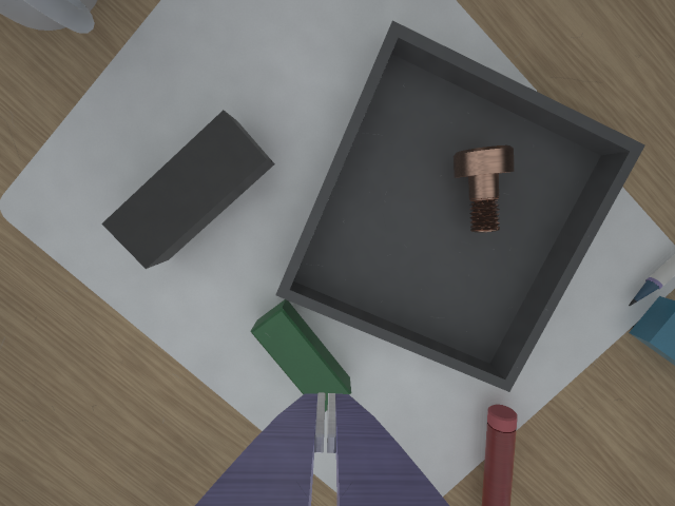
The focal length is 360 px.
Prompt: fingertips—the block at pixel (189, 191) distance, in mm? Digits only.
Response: 137

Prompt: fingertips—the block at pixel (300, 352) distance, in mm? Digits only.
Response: 115

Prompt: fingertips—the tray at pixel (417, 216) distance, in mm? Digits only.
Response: 143

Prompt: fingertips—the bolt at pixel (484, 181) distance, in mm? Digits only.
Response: 146

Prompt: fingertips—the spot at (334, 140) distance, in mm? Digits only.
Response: 155

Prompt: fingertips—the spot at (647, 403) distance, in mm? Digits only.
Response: 264

